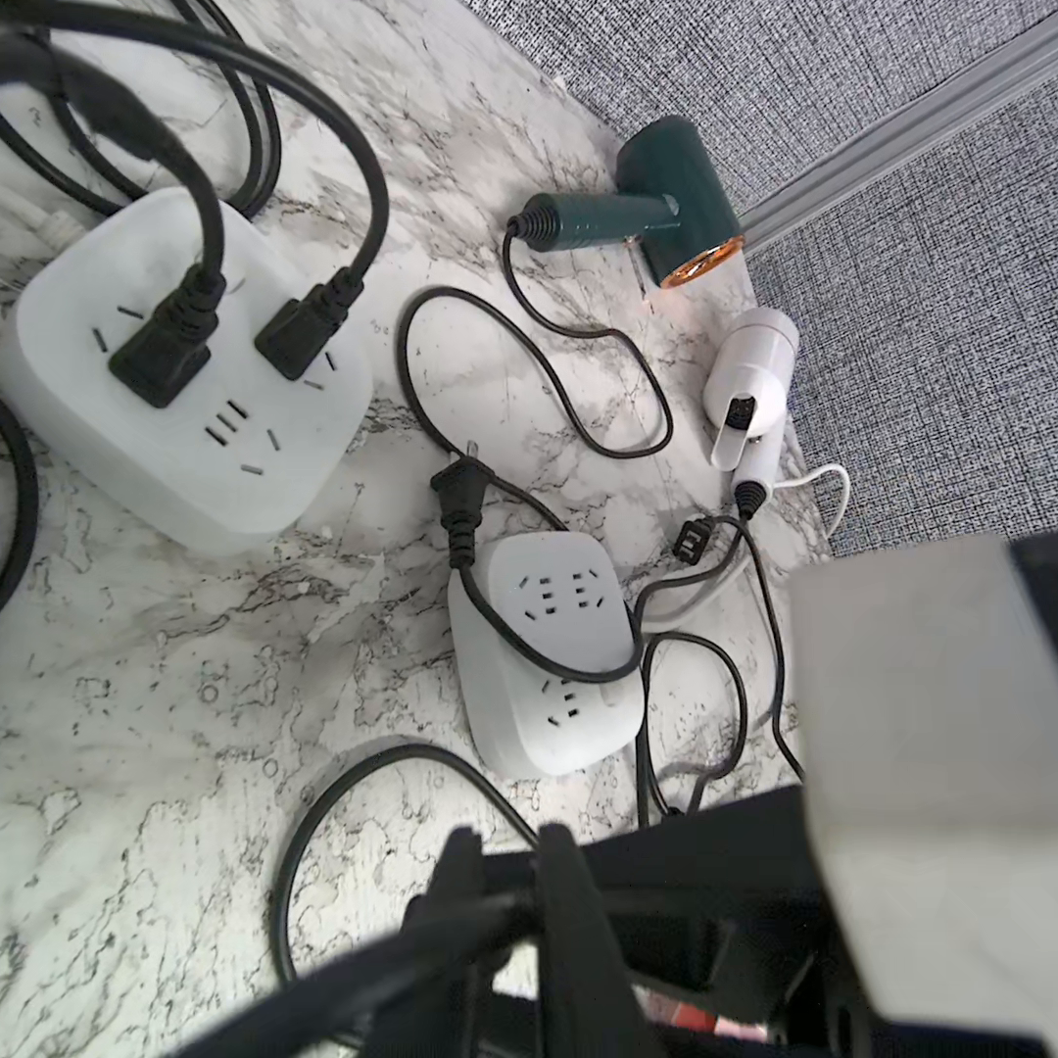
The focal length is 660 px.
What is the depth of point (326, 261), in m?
0.292
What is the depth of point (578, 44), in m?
0.555
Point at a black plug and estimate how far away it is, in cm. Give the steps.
Pixel: (304, 326)
Edges: (272, 364), (349, 268)
Apparent size = sqrt((349 - 272)^2 + (364 - 268)^2) = 123 px
Actual size: about 4.0 cm
Depth = focal length * actual size / apparent size = 660 * 4.0 / 123 = 21.5 cm
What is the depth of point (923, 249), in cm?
70.5
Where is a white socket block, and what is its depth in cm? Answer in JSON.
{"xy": [218, 464], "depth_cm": 19.6}
